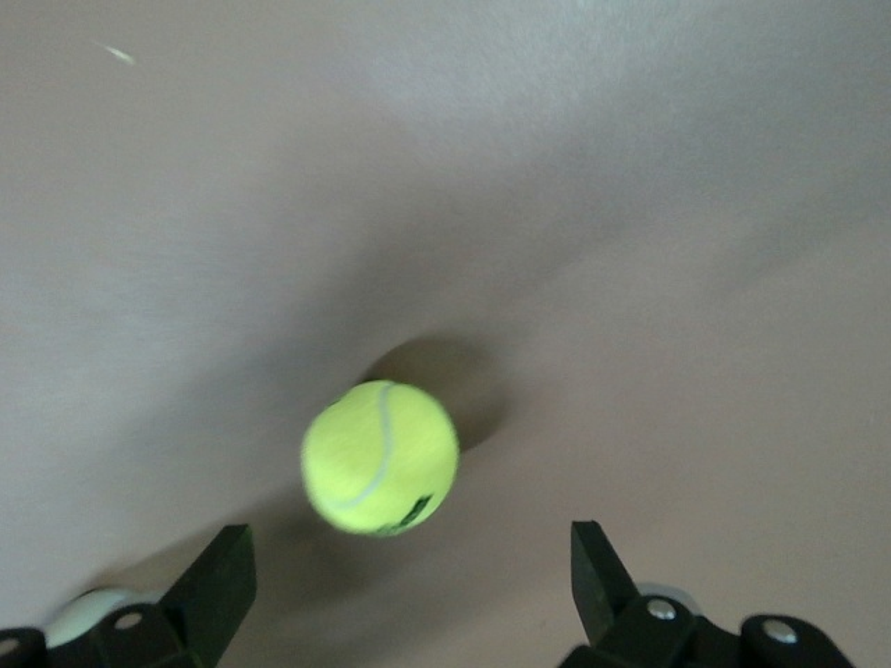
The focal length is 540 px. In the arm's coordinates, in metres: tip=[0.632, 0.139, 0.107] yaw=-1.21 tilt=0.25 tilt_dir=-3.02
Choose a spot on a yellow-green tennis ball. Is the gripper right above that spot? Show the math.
Yellow-green tennis ball: pixel (382, 446)
Spot straight below the gripper: (434, 399)
Error right in the image ~ -0.019 m
Error up in the image ~ -0.006 m
Image right, in the arm's axes = (cos(yaw), sin(yaw)) = (cos(-1.21), sin(-1.21)) = (0.353, -0.936)
Image up, in the arm's axes = (-sin(yaw), cos(yaw)) = (0.936, 0.353)
Move = error right * image right + error up * image up = -0.019 * (0.353, -0.936) + (-0.006) * (0.936, 0.353) = (-0.012, 0.016) m
New position = tip + move = (0.632, 0.139) + (-0.012, 0.016) = (0.620, 0.155) m
Length of the move = sqrt((-0.012)**2 + 0.016**2) = 0.02000 m
Lined up (within 0.02 m)? 0.02000 >= 0.02, so no
